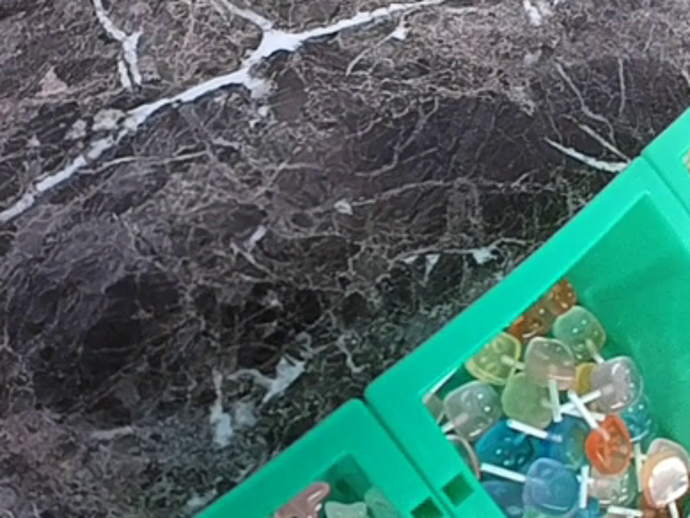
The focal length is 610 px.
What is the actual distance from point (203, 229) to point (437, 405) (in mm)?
113

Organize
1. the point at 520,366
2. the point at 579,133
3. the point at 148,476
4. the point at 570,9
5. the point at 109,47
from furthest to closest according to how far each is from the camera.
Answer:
the point at 570,9 → the point at 579,133 → the point at 109,47 → the point at 520,366 → the point at 148,476

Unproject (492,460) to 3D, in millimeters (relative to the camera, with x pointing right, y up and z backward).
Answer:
(57, -74, -216)

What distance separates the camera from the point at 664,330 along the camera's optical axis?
20.6cm

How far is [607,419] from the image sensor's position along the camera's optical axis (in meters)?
0.221

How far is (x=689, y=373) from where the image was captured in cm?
20.3

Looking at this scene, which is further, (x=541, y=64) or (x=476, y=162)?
(x=541, y=64)

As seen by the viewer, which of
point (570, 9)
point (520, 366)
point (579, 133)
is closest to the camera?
point (520, 366)

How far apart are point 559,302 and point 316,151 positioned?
11.6cm

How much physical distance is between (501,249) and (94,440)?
7.09 inches

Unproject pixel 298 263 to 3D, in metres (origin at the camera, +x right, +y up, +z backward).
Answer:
(-0.018, -0.002, -0.238)

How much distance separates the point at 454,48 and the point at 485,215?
0.085 m

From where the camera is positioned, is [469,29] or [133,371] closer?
[133,371]

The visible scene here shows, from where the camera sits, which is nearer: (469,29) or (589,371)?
(589,371)

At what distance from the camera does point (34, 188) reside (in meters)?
0.231

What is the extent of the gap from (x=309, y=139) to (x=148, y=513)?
0.536 feet

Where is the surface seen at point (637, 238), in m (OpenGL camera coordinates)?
(0.101, 0.008, -0.194)

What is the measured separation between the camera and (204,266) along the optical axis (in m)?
0.232

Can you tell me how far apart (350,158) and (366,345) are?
0.078 meters

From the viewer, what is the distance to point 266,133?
0.825 ft

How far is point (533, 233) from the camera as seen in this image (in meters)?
0.257

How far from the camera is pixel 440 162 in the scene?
0.260 metres

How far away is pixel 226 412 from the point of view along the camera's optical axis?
21.8cm
